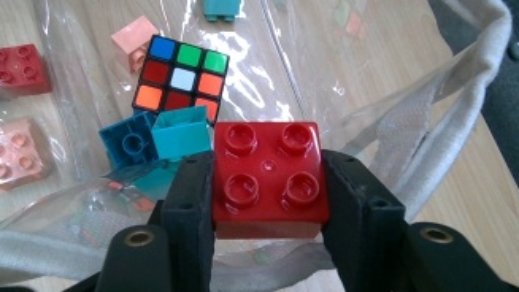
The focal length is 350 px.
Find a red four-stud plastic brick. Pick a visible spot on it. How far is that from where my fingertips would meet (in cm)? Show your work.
Where the fingertips would meet: at (266, 174), depth ≈ 11.2 cm
Red four-stud plastic brick: at (270, 200), depth ≈ 9.1 cm
Ahead = object depth − fingertip depth = 9.1 − 11.2 = -2.1 cm
Right of the fingertips ≈ -0.1 cm
Down from the fingertips ≈ 0.6 cm
Total distance = √(ahead² + right² + down²) = √((-2.1)² + (-0.1)² + 0.6²) = 2.2 cm
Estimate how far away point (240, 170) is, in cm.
9.6
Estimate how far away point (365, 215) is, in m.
0.071
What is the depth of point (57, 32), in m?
0.276
